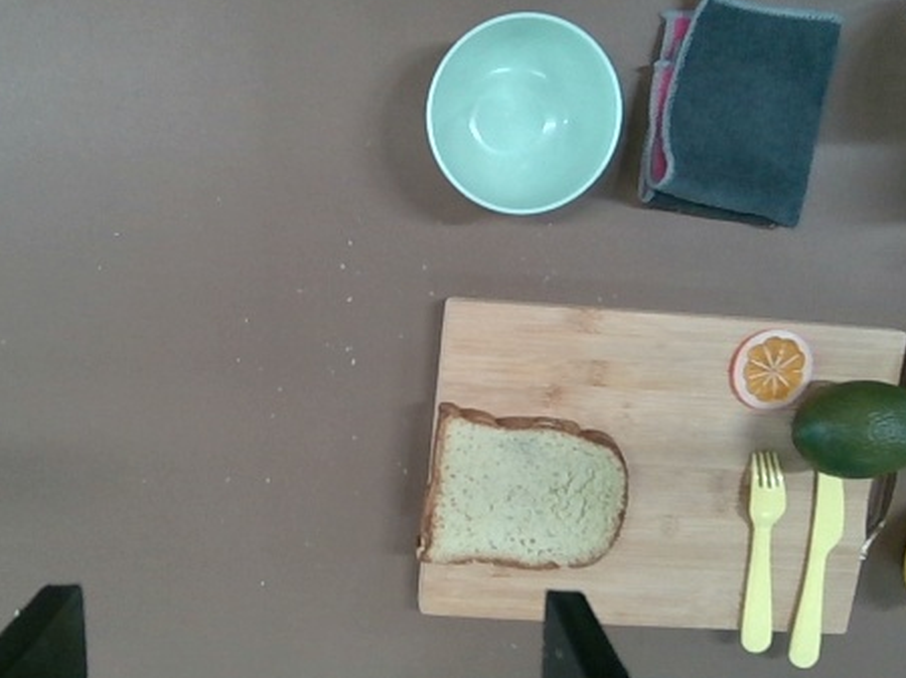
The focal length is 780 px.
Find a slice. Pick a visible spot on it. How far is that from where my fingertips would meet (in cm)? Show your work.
Where the fingertips would meet: pixel (322, 608), depth ≈ 16.4 cm
Slice: pixel (524, 485), depth ≈ 54.0 cm
Ahead = object depth - fingertip depth = 54.0 - 16.4 = 37.6 cm
Right of the fingertips ≈ 11.6 cm
Down from the fingertips ≈ 5.2 cm
Straight-line distance = √(ahead² + right² + down²) = √(37.6² + 11.6² + 5.2²) = 39.7 cm
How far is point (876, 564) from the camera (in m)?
0.59
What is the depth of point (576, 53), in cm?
47.8
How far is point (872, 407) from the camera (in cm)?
49.9
